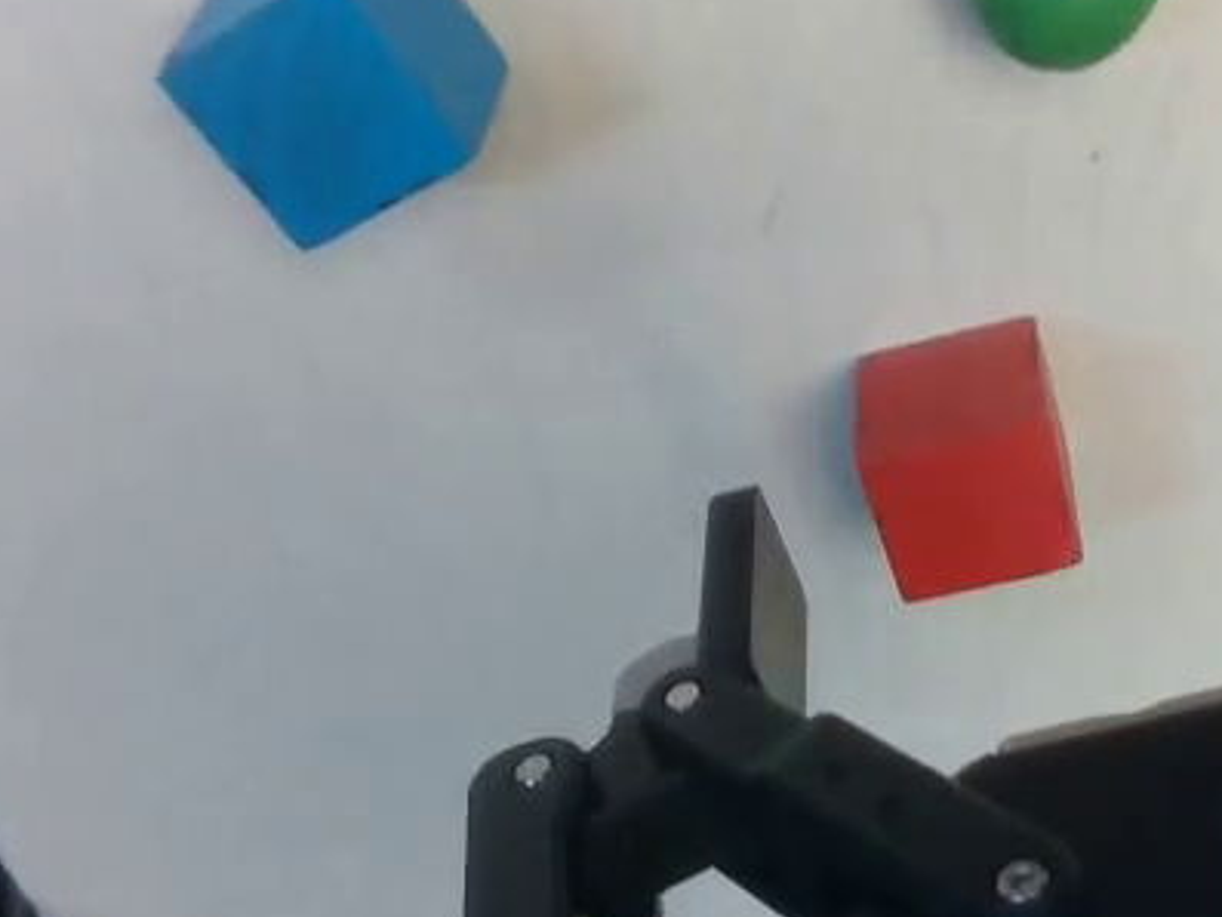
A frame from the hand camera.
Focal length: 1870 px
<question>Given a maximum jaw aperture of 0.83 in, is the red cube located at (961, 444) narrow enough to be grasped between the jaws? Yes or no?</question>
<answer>no</answer>
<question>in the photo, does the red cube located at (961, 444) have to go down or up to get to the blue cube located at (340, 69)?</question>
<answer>up</answer>
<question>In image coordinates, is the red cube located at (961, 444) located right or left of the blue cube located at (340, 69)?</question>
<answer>right</answer>
